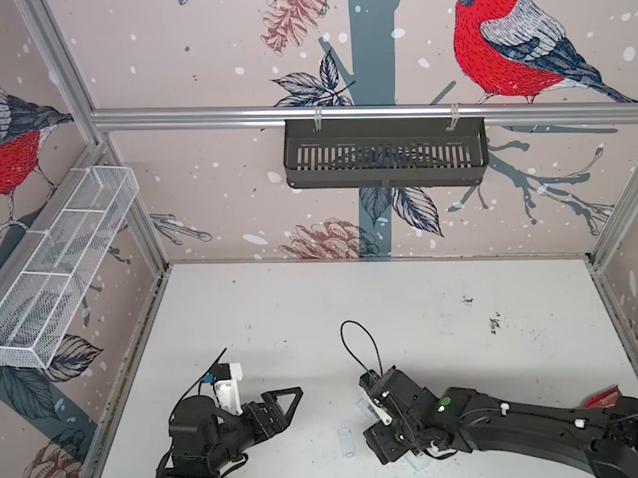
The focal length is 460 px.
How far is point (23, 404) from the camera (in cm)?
79.2
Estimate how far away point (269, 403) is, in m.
0.74
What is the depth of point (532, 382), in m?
1.01
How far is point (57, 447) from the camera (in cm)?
87.8
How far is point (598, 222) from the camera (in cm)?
120.0
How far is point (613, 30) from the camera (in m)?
0.86
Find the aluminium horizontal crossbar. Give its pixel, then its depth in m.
(100, 119), 0.964 m
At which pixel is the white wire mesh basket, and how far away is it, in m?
(32, 320), 0.729 m
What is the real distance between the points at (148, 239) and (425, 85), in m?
0.79
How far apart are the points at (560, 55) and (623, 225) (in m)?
0.48
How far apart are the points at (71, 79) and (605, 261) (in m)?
1.33
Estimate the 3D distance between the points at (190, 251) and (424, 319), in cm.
67.8
